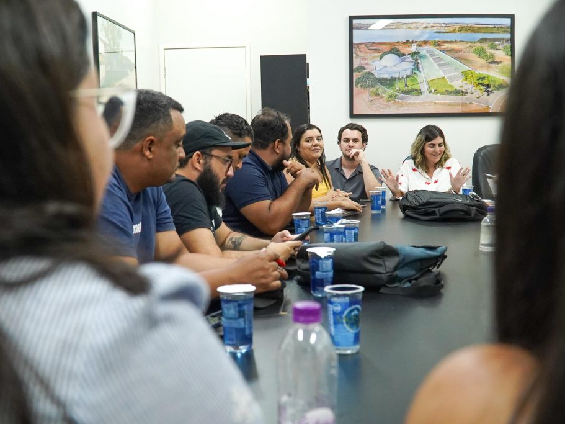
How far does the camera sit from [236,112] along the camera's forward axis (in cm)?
711

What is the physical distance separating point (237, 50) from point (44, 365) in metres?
6.90

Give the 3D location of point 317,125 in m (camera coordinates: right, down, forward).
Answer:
(0.33, -0.81, 5.85)

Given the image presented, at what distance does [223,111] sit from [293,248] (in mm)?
5080

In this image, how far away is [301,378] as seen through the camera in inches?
45.5

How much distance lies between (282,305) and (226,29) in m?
5.83

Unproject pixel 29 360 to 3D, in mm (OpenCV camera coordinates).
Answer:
(-202, 119, 499)

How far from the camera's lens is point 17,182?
55 cm

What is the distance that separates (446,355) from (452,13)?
195 inches

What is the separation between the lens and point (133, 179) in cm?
224

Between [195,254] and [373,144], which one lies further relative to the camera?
[373,144]

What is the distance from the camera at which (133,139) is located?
2.24m

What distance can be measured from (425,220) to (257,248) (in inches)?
44.8

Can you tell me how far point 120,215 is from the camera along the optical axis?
6.85ft

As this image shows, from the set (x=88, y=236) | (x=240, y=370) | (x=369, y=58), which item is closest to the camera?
(x=88, y=236)

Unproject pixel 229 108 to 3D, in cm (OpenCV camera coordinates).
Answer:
(-60, -117, 716)

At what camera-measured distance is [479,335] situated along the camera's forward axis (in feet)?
5.00

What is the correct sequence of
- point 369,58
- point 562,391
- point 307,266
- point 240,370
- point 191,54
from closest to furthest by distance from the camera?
point 562,391 → point 240,370 → point 307,266 → point 369,58 → point 191,54

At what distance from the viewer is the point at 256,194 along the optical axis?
132 inches

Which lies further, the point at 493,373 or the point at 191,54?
the point at 191,54

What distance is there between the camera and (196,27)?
280 inches

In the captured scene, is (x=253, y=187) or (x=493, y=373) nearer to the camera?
(x=493, y=373)

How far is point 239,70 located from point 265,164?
373 cm
